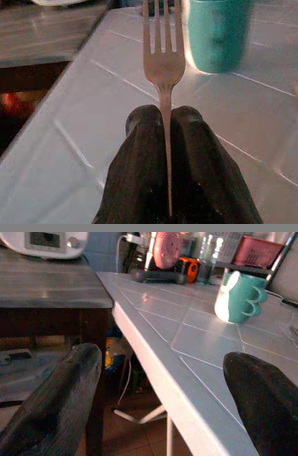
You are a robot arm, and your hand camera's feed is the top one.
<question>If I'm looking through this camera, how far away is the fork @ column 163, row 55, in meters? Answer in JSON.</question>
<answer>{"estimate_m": 0.123}</answer>
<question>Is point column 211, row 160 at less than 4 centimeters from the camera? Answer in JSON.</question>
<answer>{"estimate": false}</answer>
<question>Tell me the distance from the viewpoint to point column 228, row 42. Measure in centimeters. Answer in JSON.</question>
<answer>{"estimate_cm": 24.9}</answer>
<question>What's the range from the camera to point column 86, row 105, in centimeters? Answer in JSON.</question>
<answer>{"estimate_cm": 27.0}</answer>
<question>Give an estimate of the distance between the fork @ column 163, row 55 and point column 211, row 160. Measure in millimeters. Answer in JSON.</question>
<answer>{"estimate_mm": 73}</answer>
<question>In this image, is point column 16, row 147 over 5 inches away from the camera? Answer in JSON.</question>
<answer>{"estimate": true}</answer>
